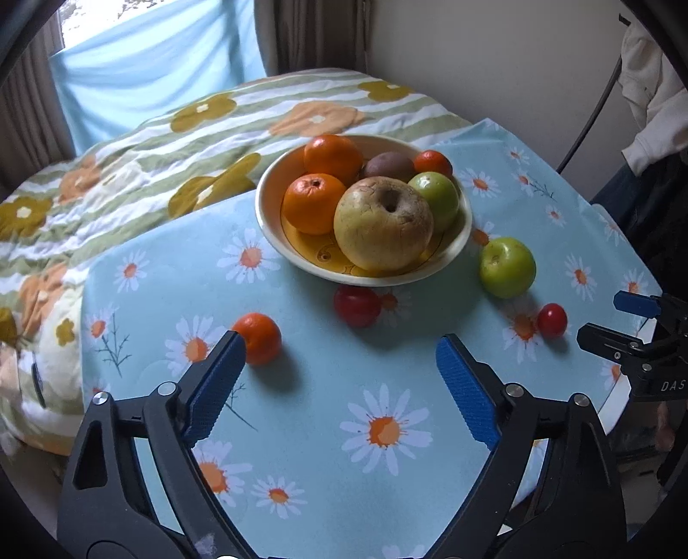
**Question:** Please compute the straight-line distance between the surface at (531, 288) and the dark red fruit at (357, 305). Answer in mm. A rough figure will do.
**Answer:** It's about 185 millimeters.

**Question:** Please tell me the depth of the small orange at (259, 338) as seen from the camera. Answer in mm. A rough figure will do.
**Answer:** The depth is 162 millimeters.

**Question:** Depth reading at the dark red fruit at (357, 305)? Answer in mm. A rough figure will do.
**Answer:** Roughly 183 millimeters from the viewpoint.

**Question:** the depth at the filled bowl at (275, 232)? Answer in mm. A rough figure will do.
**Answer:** It's roughly 213 millimeters from the lens.

